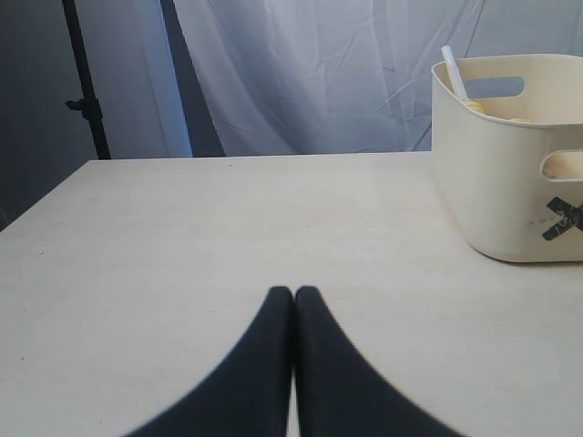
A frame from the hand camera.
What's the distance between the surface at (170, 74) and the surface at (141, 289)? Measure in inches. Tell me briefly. Measured in 3D, the distance from the surface at (170, 74) to the surface at (141, 289) is 27.7 inches.
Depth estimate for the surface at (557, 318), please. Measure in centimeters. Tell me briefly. Relative to the camera, the surface at (557, 318) sits at a depth of 36.5 centimeters.
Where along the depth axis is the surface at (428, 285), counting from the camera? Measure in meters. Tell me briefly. Measured from the camera, the surface at (428, 285) is 0.411 meters away.
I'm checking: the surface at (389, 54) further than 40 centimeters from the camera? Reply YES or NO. YES
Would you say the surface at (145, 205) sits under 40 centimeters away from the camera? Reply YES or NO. NO
